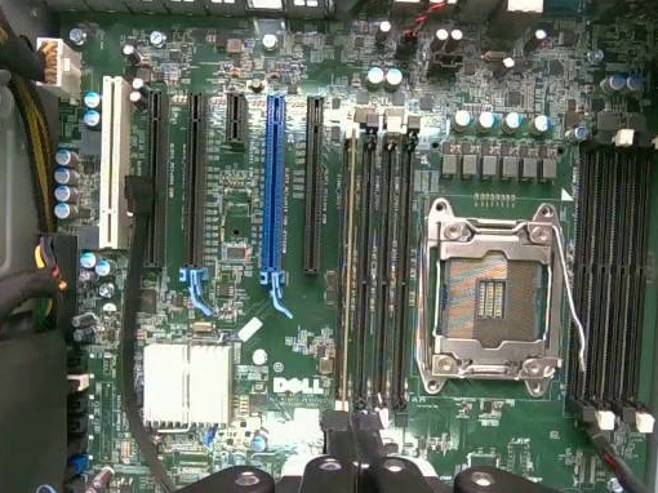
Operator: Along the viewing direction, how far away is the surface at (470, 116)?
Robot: 0.270 m.
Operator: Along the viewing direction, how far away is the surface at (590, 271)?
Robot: 0.269 m.
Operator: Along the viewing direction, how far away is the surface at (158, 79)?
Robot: 0.268 m.
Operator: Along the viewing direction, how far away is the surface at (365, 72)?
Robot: 0.271 m.
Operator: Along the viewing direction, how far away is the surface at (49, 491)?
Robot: 0.229 m.
